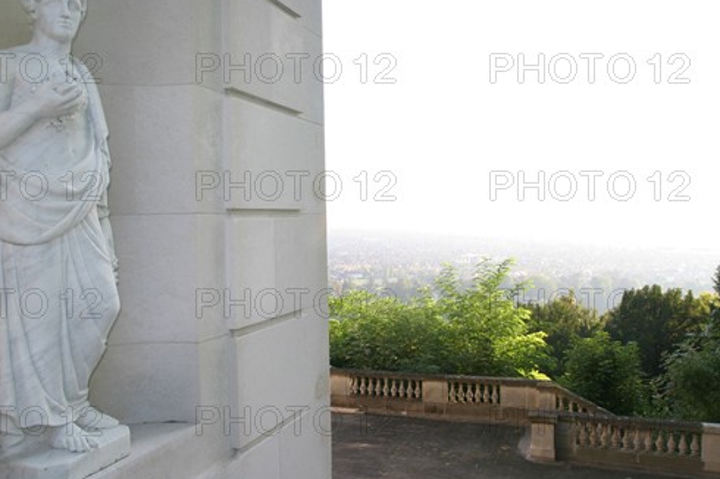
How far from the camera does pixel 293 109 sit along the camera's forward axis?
19.8 ft

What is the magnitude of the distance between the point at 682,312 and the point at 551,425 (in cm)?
1887

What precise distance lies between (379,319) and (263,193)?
42.3 feet

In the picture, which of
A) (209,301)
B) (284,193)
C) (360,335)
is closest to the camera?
(209,301)

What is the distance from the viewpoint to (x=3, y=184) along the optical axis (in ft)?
11.4

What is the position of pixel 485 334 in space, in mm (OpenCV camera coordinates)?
(3104, 2343, 17166)

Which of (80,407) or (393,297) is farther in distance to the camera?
(393,297)

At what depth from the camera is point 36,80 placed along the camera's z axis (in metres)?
3.58

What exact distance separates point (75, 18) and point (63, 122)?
60 centimetres

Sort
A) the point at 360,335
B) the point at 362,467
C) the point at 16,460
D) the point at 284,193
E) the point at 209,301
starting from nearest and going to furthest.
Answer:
the point at 16,460 → the point at 209,301 → the point at 284,193 → the point at 362,467 → the point at 360,335

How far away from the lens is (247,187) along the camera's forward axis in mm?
5239

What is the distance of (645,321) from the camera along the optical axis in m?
28.4

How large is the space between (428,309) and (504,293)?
6.73ft

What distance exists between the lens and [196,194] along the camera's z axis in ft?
15.6

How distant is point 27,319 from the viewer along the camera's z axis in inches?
138

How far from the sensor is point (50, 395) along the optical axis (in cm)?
360

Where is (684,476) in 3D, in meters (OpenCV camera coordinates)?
(5.37, 3.93, 11.65)

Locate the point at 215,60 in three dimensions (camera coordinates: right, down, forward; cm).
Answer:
(-105, -129, 493)

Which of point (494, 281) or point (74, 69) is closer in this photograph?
point (74, 69)

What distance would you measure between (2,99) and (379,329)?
586 inches

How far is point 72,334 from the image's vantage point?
3.71 meters

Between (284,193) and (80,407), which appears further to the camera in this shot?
(284,193)

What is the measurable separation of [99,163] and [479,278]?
51.2ft
